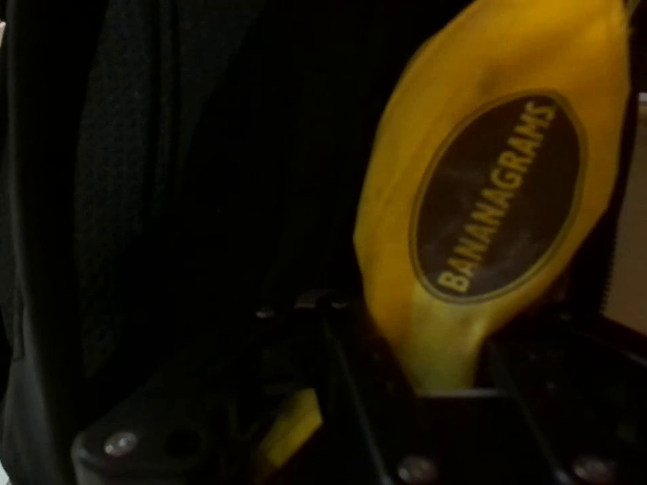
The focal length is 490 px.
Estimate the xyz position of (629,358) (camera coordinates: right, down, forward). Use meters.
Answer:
(0.064, 0.025, 0.108)

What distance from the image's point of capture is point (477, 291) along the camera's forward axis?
0.361ft

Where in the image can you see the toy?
(402, 236)

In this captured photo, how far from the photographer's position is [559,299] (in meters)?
0.115

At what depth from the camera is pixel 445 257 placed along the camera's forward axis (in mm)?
114

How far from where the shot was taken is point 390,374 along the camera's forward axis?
0.304ft

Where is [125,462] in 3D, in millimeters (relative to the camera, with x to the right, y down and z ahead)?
(-31, 34, 76)

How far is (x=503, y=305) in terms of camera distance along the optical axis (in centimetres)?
11.0

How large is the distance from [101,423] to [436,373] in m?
0.071

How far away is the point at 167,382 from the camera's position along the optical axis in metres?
0.094

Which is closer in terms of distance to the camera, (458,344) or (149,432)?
(149,432)

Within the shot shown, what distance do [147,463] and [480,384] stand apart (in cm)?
6.9

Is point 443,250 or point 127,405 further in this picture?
point 443,250

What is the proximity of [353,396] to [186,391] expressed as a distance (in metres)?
0.031

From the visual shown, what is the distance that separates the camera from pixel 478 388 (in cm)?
10.7

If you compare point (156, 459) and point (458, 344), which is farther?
point (458, 344)

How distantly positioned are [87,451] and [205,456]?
0.019 metres

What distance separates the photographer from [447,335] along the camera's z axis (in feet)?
0.371
